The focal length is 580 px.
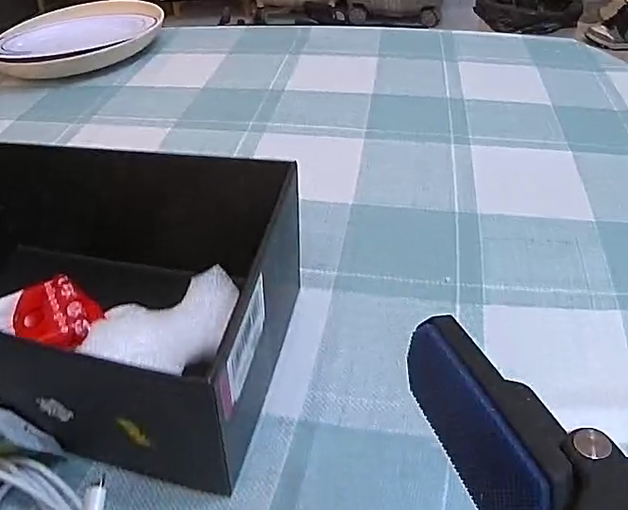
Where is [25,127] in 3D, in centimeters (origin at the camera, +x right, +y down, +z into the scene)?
(-23.9, -10.4, 43.2)

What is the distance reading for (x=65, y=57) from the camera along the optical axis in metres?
0.47

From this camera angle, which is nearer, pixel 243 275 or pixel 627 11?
pixel 243 275

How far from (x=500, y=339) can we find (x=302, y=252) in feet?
0.38

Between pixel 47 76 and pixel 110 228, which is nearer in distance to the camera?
pixel 110 228

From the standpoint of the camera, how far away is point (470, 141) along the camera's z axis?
396 millimetres

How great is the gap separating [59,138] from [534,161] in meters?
0.36

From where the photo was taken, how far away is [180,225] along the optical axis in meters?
0.27

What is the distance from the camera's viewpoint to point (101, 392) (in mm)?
175

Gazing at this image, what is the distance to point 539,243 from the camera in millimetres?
313

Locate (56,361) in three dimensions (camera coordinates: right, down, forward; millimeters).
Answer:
(-79, 36, 169)

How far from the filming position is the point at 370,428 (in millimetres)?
231

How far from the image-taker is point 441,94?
0.45 metres

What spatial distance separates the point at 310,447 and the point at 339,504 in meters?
0.03

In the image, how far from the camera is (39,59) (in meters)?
0.47

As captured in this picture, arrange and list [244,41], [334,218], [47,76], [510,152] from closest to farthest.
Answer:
[334,218]
[510,152]
[47,76]
[244,41]

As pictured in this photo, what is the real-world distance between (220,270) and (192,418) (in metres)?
0.09

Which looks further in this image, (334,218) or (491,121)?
(491,121)

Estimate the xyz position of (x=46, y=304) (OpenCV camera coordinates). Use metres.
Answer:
(-0.120, 0.025, 0.244)

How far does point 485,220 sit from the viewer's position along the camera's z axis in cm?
32.9

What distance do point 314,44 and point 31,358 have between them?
0.45 metres

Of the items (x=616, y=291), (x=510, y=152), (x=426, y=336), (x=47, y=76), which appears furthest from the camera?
(x=47, y=76)

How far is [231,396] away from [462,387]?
99mm
